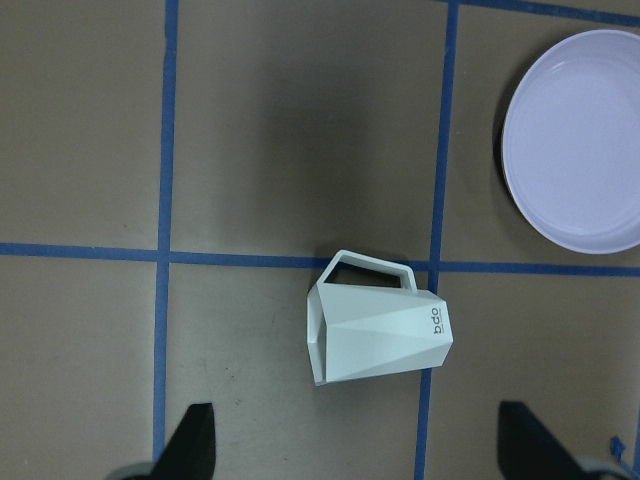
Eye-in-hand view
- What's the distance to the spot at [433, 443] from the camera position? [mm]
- It's about 445 mm away.
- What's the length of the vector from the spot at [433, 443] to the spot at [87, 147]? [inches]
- Approximately 16.0 in.
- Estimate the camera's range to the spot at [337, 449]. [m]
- I'd estimate 0.430 m.
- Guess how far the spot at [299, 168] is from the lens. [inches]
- The camera is 15.7 in from the spot at [299, 168].
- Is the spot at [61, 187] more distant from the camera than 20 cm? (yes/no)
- Yes.
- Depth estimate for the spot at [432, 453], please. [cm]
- It's about 44.5 cm away.
